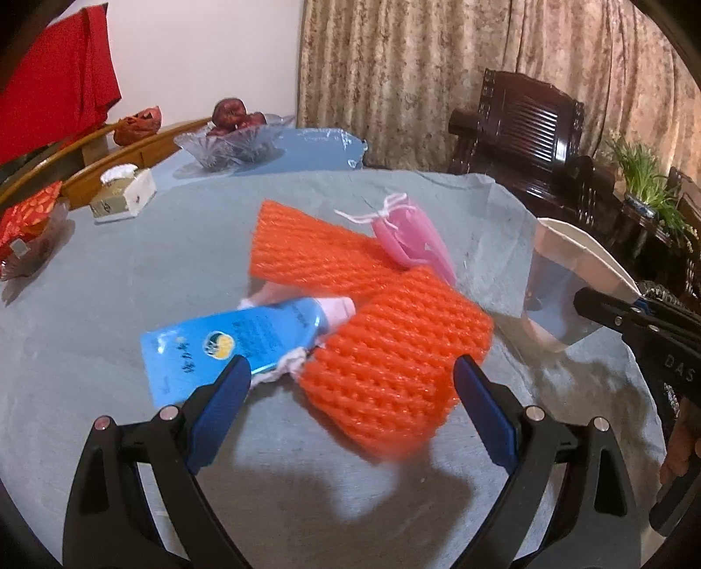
Measure the straight-line distance from the surface at (376, 489) to the pink face mask at (412, 237). Tell me briefly. Not visible? Then just say 'None'. Answer: About 16.7cm apart.
Distance of the surface at (306, 246) from the lens? Answer in a sentence. Answer: Its depth is about 17.0cm.
Could you check which is nearer to the camera, the surface at (453, 83) or the surface at (386, 224)? Answer in a sentence. Answer: The surface at (386, 224) is closer.
Any idea how far the surface at (501, 101) is from the blue pouch at (228, 342)? Tell me briefly. Not visible? Then just say 'None'. Answer: Approximately 190.2cm.
Does this frame include the cup? Answer: yes
